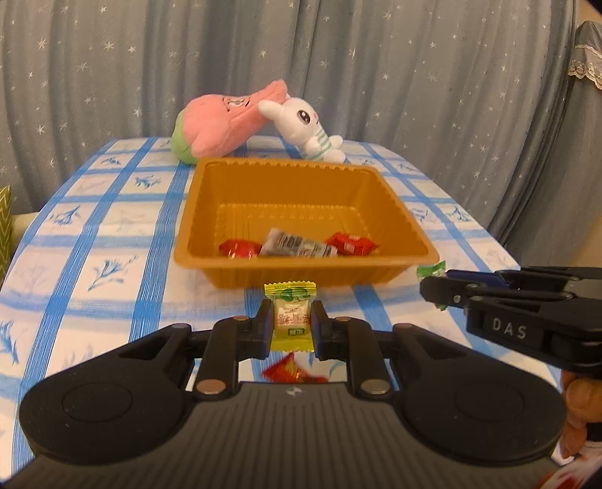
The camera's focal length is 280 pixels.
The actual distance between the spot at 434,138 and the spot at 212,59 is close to 74 centimetres.
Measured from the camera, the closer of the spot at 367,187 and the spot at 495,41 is the spot at 367,187.
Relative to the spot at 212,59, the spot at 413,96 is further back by 13 centimetres.
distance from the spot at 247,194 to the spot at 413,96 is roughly 70 centimetres
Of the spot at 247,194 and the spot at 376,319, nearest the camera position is the spot at 376,319.
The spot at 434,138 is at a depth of 83 centimetres.
